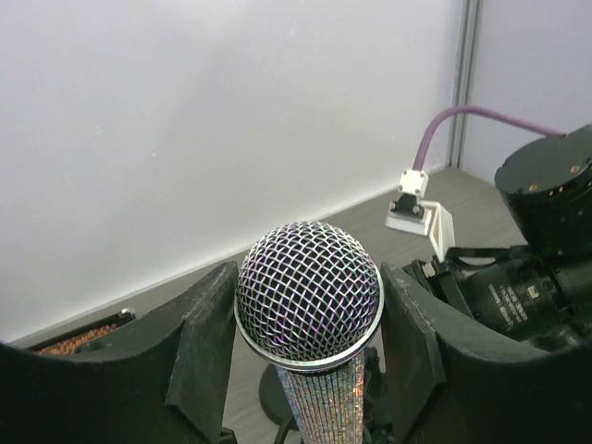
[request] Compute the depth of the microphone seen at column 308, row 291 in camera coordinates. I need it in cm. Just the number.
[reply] 11.7
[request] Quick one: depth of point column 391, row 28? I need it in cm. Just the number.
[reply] 76.9
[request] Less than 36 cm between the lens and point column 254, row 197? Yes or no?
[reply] No
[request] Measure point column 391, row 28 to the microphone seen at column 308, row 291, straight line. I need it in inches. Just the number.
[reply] 30.9
